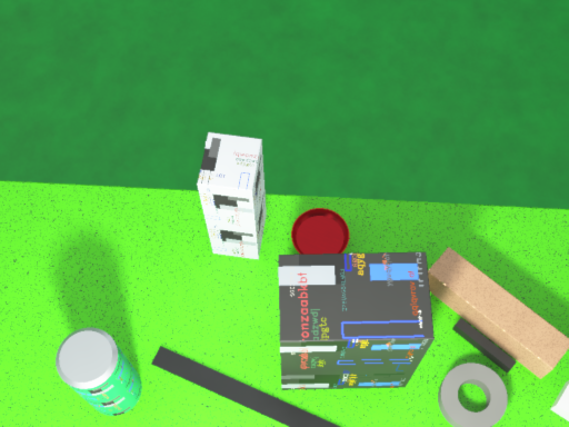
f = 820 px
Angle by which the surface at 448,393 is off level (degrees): 0
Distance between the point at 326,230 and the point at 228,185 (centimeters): 19
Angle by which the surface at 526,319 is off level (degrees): 0
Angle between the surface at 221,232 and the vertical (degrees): 0
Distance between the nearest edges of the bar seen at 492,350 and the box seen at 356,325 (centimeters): 5
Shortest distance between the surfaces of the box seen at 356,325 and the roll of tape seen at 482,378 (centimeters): 3
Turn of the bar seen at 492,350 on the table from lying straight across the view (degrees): 42
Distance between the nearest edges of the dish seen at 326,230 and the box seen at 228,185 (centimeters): 3
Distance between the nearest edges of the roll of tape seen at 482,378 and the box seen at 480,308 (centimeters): 3
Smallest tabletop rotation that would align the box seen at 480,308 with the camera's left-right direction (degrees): 41
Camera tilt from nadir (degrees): 24
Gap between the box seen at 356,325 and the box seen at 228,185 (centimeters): 7
